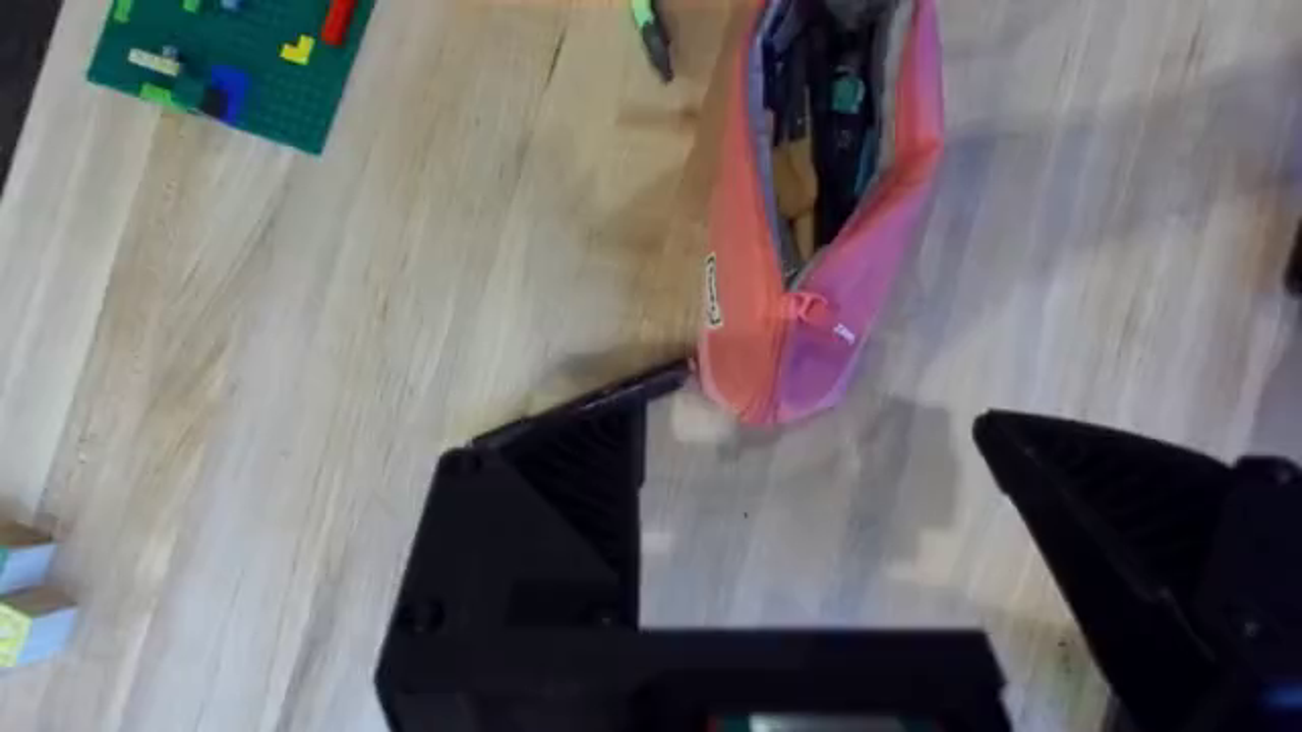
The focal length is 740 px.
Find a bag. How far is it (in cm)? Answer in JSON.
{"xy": [835, 118], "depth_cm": 38.6}
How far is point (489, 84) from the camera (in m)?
0.434
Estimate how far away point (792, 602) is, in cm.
39.7
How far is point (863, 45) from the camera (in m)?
0.384
